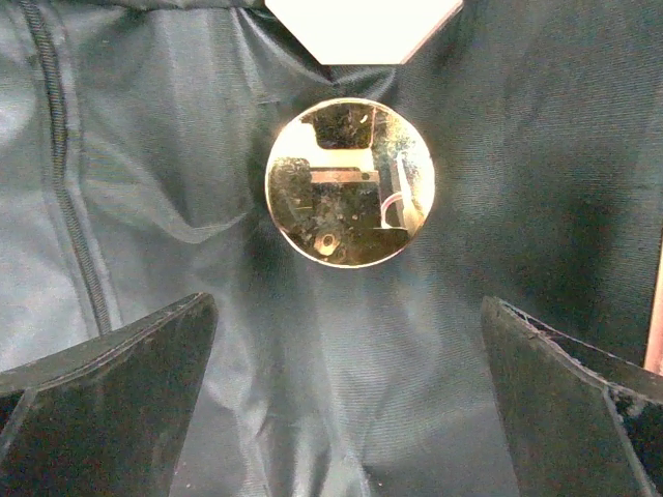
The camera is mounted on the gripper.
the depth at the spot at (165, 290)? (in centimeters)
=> 19.6
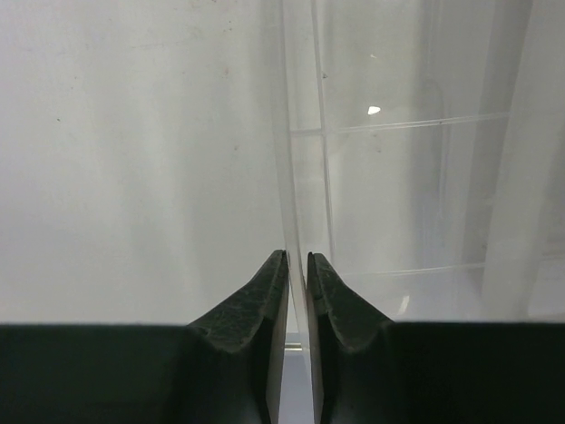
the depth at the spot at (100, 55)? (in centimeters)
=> 21.2
